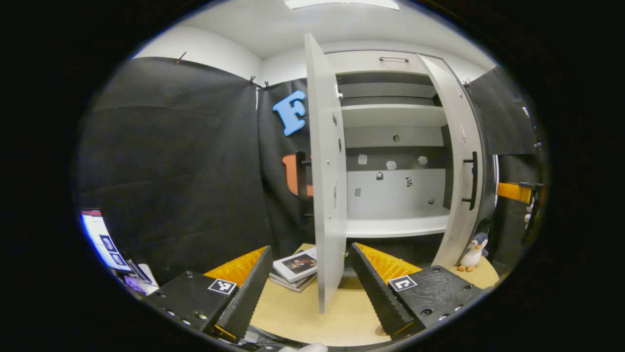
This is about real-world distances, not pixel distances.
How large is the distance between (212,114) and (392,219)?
1.038 meters

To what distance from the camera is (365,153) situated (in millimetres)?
641

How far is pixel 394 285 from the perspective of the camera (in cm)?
6.1

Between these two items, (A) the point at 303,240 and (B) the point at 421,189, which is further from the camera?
(A) the point at 303,240

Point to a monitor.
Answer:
(103, 239)

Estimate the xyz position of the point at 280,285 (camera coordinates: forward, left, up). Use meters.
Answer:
(0.569, 0.153, -0.586)

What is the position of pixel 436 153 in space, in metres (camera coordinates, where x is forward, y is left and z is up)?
(0.531, -0.560, 0.127)

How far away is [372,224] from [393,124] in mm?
467

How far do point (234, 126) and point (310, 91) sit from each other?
31.62 inches

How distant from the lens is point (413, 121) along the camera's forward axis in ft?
1.626

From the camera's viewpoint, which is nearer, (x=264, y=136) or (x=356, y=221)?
(x=356, y=221)

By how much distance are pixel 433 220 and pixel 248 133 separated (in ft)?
3.615

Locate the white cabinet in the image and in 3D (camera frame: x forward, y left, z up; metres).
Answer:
(395, 227), at (0.430, -0.269, -0.181)

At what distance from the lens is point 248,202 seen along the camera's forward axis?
93.7 cm

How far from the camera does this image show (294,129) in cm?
98.7

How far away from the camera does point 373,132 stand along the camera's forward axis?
2.038 feet

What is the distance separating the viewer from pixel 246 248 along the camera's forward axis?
0.888 m

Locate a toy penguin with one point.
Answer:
(473, 249)

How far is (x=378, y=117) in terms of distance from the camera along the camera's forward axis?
1.597 ft

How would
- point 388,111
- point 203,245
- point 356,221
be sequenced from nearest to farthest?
1. point 388,111
2. point 356,221
3. point 203,245
